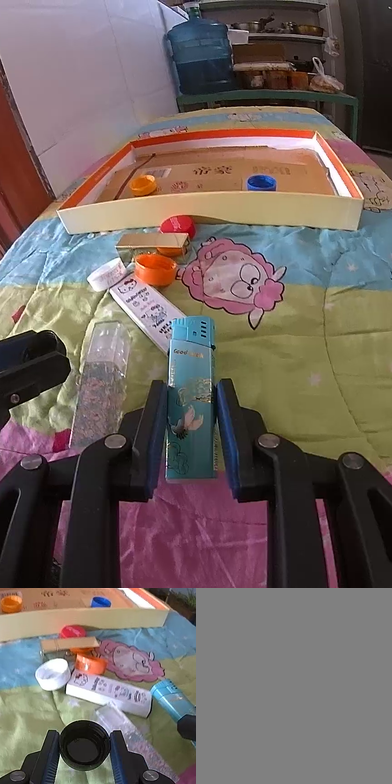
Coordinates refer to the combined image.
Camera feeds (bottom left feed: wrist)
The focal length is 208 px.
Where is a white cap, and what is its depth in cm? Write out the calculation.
Position in the image: (53, 673)
Opposite edges: (38, 682), (69, 667)
Apparent size = √((69 - 38)² + (682 - 667)²) = 34 px
Real size ≈ 3.1 cm
Depth = focal length · real size / apparent size = 208 · 3.1 / 34 = 19.0 cm
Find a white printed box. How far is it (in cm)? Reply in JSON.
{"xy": [109, 694], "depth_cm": 17.8}
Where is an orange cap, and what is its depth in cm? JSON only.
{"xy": [11, 604], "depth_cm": 27.5}
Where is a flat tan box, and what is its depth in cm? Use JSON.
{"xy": [69, 644], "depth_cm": 20.9}
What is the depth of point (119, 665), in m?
0.225
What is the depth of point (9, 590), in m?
0.306
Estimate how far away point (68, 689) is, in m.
0.182
